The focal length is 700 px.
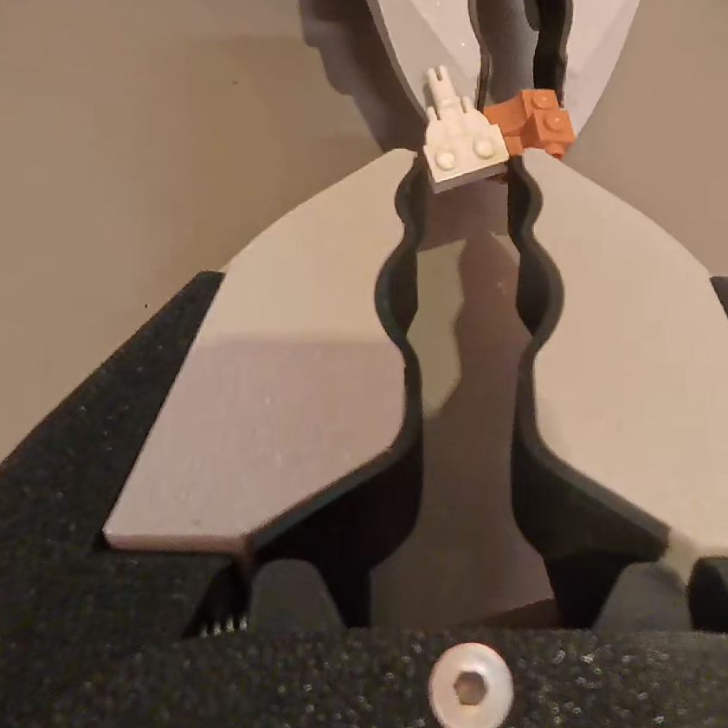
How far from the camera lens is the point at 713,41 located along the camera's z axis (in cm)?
20.0

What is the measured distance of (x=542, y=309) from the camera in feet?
0.32

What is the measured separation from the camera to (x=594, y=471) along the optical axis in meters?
0.07

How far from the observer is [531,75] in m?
0.20

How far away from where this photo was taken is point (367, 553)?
0.266 feet
